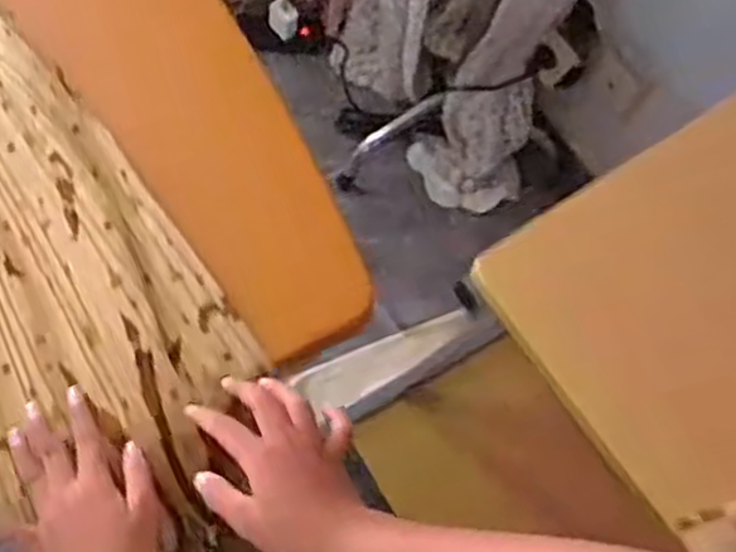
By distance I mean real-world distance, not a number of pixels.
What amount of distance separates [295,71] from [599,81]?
1.732 feet

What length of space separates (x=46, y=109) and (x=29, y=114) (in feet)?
0.045

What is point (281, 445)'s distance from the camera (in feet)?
1.912

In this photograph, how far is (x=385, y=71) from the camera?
150.4 cm

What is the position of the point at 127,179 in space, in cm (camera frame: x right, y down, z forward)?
(-18.8, -7.6, 67.1)

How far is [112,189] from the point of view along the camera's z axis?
0.661 m

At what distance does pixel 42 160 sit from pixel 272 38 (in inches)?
37.87

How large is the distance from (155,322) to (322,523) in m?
0.192

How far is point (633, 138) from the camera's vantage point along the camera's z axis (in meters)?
1.351

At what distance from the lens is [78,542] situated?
0.549 meters

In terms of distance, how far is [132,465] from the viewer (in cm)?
59.4

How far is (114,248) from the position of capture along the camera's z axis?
2.103 ft

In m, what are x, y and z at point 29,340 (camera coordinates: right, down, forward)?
(-0.251, 0.049, 0.627)

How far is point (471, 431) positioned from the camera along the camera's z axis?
4.626ft

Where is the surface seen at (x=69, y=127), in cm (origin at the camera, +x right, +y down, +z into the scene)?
(-23.6, -11.8, 67.2)

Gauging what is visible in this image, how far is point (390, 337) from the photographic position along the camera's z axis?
54.81 inches

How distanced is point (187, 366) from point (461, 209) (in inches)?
37.67
